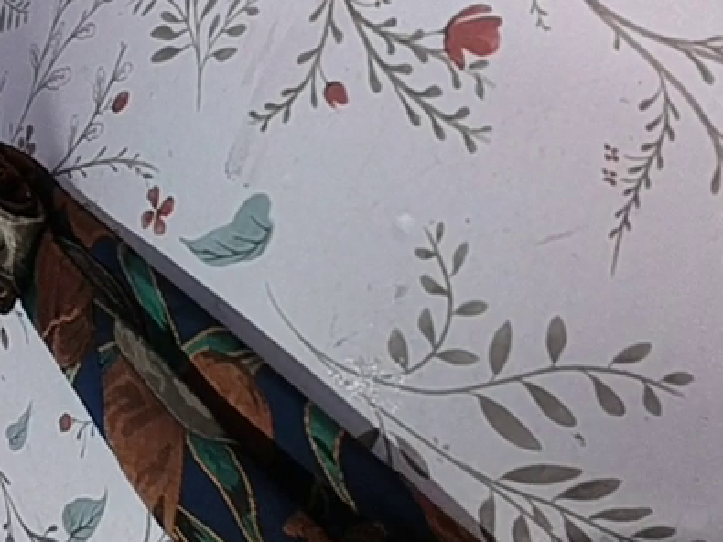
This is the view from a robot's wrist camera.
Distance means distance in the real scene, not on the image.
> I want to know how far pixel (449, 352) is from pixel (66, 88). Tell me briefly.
Looks like 0.151 m.
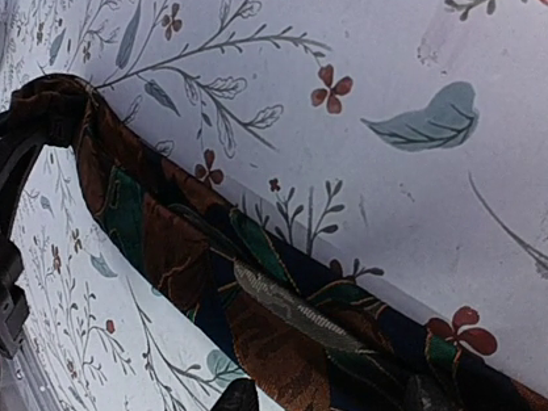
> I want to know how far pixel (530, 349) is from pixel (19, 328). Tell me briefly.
Looks like 0.178 m.
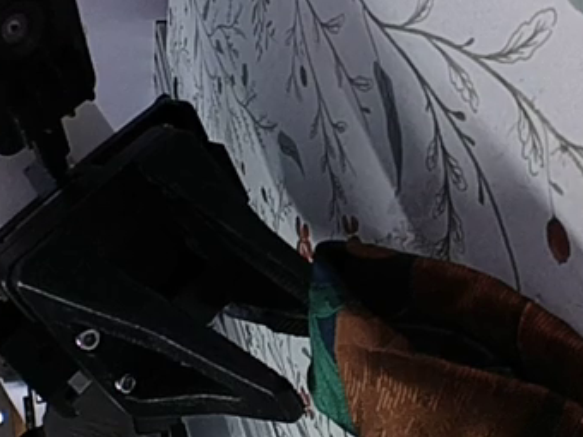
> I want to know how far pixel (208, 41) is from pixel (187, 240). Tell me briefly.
Looks like 0.211 m.
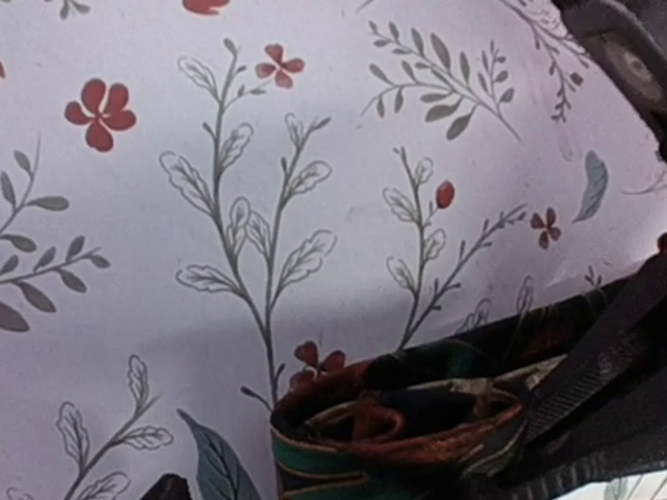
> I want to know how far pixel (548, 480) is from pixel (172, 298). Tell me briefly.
Looks like 0.092 m.
